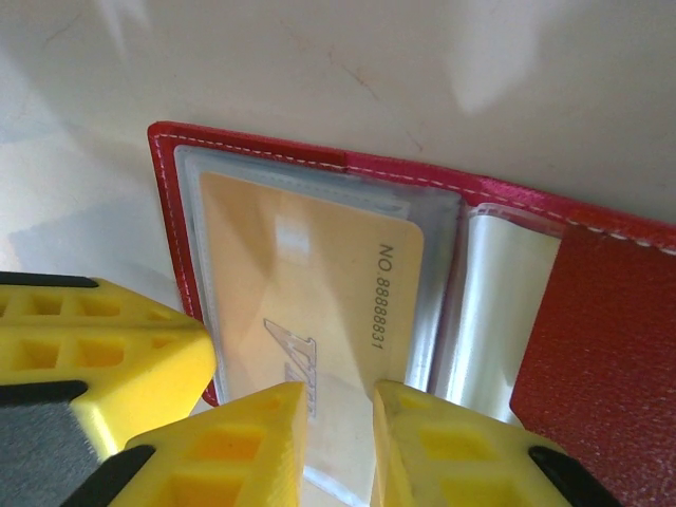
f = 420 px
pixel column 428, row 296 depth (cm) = 8
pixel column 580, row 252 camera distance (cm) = 6
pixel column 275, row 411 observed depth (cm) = 8
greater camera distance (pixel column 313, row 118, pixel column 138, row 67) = pixel column 138, row 67
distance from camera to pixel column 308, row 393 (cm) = 11
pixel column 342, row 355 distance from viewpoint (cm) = 9
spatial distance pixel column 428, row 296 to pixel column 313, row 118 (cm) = 4
